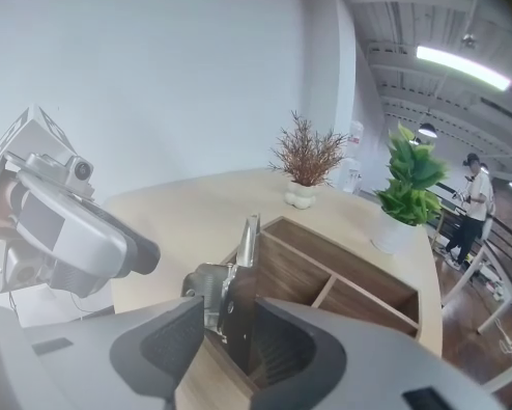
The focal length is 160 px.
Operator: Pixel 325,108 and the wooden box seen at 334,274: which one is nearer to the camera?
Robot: The wooden box seen at 334,274.
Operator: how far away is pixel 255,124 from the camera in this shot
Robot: 0.949 m.
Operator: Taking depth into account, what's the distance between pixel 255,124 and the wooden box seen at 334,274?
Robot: 1.000 m.
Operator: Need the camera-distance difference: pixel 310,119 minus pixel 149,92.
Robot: 0.800 m.
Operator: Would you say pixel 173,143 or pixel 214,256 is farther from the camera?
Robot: Pixel 173,143.
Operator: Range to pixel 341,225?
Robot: 0.459 m.
